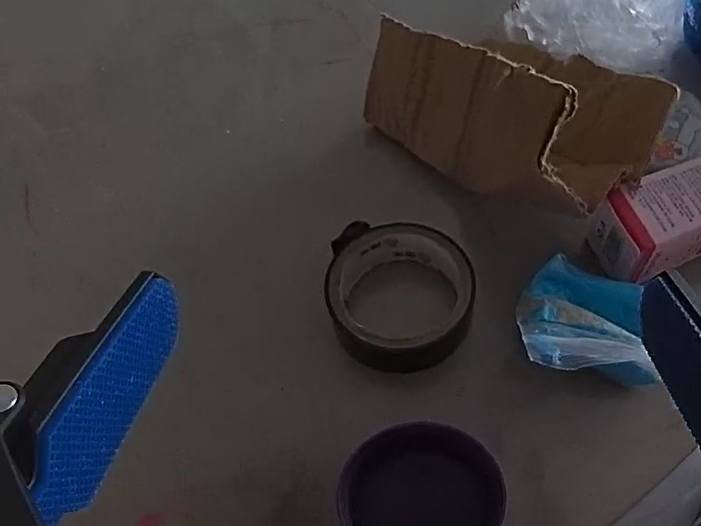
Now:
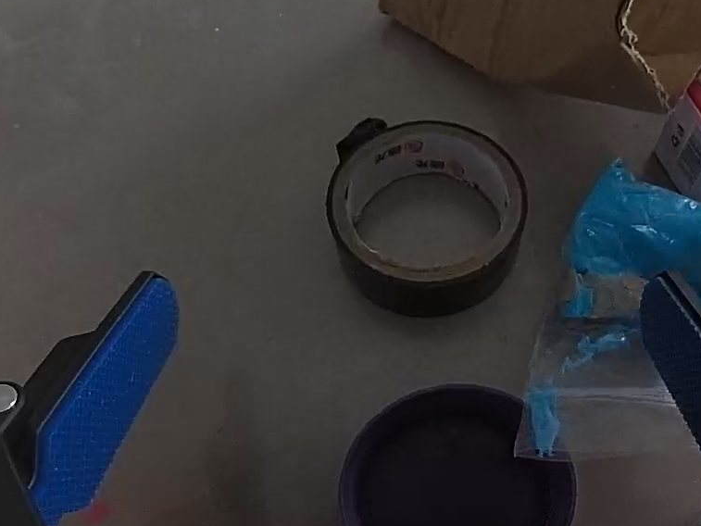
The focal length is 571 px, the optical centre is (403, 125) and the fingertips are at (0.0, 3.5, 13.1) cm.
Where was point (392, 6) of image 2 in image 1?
[374, 117]
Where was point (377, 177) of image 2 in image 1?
[362, 265]
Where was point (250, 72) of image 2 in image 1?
[257, 171]
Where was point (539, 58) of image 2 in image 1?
[487, 176]
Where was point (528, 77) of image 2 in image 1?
[479, 189]
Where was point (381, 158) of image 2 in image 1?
[365, 252]
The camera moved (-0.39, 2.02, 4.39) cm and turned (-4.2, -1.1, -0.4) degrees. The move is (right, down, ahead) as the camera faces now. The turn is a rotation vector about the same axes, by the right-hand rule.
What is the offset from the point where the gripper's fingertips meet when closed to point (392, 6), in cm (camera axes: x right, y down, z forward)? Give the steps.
In image 1: (374, 117)
Lens distortion: small
Without the rotation = (374, 117) rotated by (4.2, 1.1, 0.4) degrees = (385, 75)
Disparity in y = 75 - 6 = 69 px
Pixels from centre = 75 - 125 = -50 px
Depth = (focal length * move down - pixels from centre * move ahead) / disparity = (571 * 2.02 - (-50) * 4.39) / 69 = (1153.42 - (-219.5)) / 69 = 1372.92 / 69 = 19.9 cm
Right of the camera = (x - centre x) * depth / focal length = (392 - 403) * 19.9 / 571 = -0.4 cm
Down from the camera = (y - centre y) * depth / focal length = (6 - 125) * 19.9 / 571 = -4.1 cm
Offset = (right, down, depth) - fingertips = (-0.4, -4.1, 19.9) - (0.0, 3.5, 13.1) = (-0.4, -7.6, 6.8) cm
Between the fingers? no
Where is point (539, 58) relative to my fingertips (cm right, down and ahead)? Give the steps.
In image 1: (487, 176)
Lens distortion: small
Without the rotation = (487, 176) rotated by (4.2, 1.1, 0.4) degrees = (498, 135)
Disparity in y = 135 - 58 = 77 px
Pixels from centre = 135 - 125 = 10 px
Depth = (focal length * move down - pixels from centre * move ahead) / disparity = (571 * 2.02 - 10 * 4.39) / 77 = (1153.42 - 43.9) / 77 = 1109.52 / 77 = 14.4 cm
Right of the camera = (x - centre x) * depth / focal length = (539 - 403) * 14.4 / 571 = 3.4 cm
Down from the camera = (y - centre y) * depth / focal length = (58 - 125) * 14.4 / 571 = -1.7 cm
Offset = (right, down, depth) - fingertips = (3.4, -1.7, 14.4) - (0.0, 3.5, 13.1) = (3.4, -5.2, 1.3) cm
Between the fingers? no
